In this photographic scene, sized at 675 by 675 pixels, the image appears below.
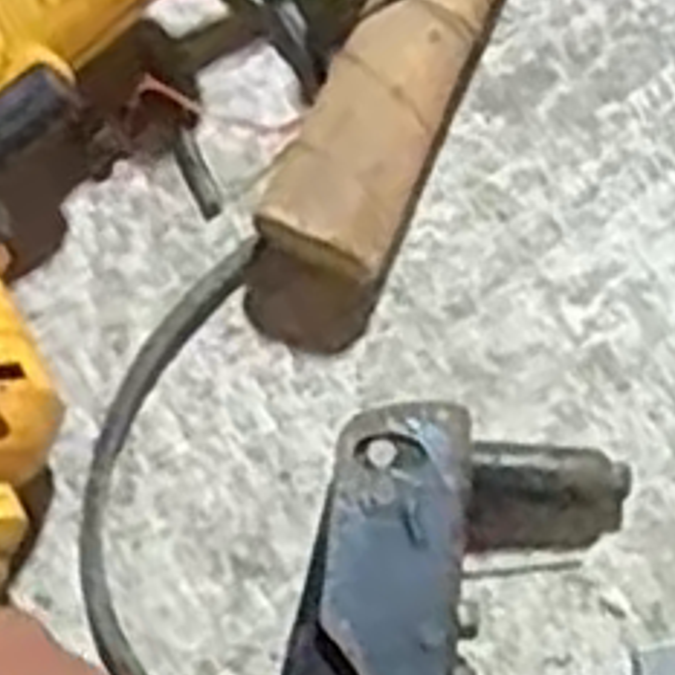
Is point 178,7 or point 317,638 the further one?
point 178,7

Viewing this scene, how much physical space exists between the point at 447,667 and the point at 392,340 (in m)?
0.10

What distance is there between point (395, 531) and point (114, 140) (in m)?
0.16

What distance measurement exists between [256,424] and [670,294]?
133mm

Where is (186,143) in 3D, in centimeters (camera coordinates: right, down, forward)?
(-4.9, -6.3, 53.1)

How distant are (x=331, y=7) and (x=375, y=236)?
0.314 ft

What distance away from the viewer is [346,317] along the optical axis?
50.8cm

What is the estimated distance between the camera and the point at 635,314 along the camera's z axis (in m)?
0.50

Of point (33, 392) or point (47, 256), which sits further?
point (47, 256)

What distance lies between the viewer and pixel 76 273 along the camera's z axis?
1.708ft

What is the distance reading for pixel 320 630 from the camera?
1.498 feet

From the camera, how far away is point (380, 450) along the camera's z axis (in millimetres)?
469

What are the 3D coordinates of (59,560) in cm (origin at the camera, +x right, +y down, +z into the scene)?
(-8.2, 6.5, 49.6)

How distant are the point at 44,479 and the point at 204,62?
0.15 m

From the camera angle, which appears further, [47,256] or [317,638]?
[47,256]

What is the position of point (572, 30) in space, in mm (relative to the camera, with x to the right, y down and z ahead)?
(77, -101, 527)

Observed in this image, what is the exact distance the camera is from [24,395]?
46.1 cm

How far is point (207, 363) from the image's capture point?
510 mm

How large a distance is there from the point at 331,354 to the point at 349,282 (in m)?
0.02

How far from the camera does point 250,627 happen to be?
0.48 m

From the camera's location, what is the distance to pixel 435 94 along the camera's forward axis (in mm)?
497
